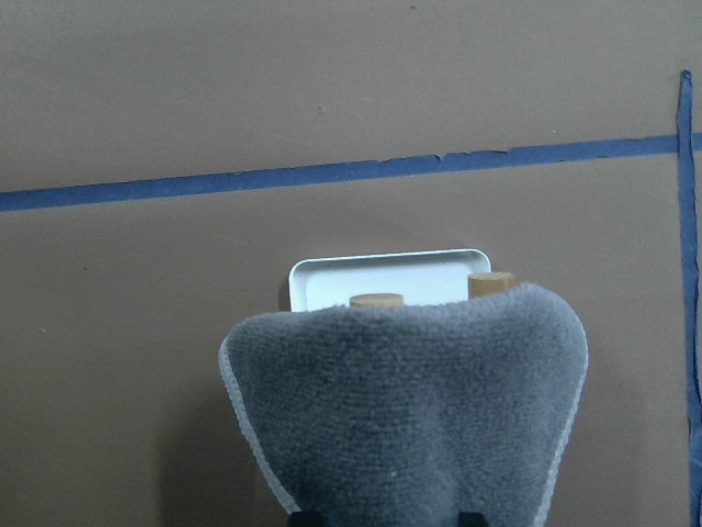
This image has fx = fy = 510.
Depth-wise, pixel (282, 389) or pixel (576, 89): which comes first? Pixel (282, 389)
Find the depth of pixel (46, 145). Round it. 26 centimetres
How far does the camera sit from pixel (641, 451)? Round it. 29 centimetres
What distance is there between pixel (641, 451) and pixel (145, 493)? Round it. 28 centimetres
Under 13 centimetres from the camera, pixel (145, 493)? No
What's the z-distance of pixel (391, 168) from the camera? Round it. 27 centimetres
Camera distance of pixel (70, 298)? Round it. 27 centimetres
